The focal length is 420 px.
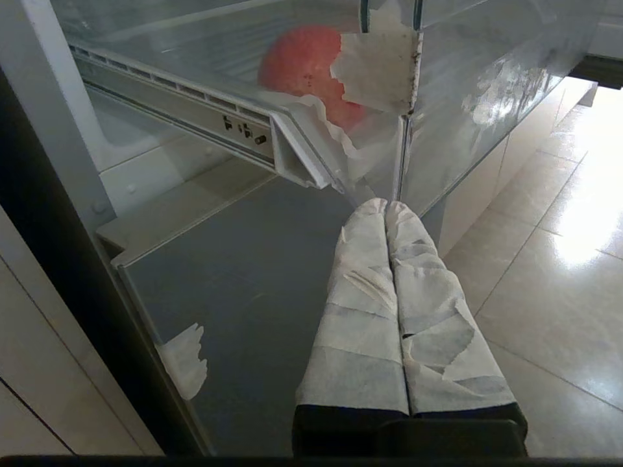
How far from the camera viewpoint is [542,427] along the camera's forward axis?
0.993 m

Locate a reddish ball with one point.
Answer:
(304, 72)

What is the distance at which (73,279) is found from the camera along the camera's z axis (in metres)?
0.426

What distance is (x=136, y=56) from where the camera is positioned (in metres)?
0.340

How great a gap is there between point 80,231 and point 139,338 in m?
0.112

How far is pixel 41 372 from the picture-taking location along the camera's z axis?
418 mm

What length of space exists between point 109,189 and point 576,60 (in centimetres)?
50.5

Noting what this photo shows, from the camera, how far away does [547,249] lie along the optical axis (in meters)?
1.459

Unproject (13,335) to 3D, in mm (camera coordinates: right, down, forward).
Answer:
(-255, 88, 383)

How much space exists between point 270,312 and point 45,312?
0.695ft

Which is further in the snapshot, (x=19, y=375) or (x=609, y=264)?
(x=609, y=264)

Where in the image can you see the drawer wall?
(482, 98)

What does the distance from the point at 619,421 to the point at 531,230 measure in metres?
0.746

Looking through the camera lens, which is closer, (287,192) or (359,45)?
(359,45)

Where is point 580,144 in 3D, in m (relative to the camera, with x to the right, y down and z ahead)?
(1.333, -0.440, 1.976)

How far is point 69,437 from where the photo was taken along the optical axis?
1.565 feet

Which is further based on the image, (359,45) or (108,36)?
(108,36)

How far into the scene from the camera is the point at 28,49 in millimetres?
284

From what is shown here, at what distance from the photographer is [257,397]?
55.1cm
